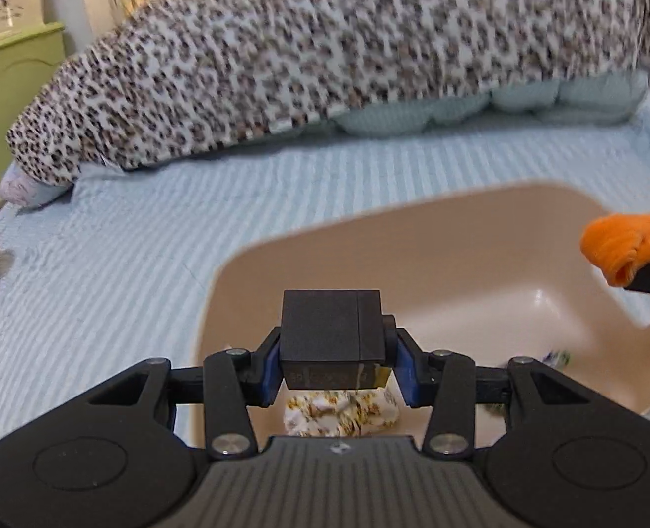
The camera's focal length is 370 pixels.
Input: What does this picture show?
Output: A gripper holds a small black box over a beige bin on a pale blue striped bed cover, with a leopard-print blanket behind.
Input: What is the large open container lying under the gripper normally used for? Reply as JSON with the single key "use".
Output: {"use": "holding or storing items"}
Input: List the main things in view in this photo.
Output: black box, beige bin, leopard-print blanket, orange cloth, gripper
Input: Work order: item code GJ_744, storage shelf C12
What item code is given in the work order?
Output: GJ_744
Input: Is the black box near 330,332 in front of the leopard-print blanket near 340,41, as seen from the camera? True or false?
Output: true
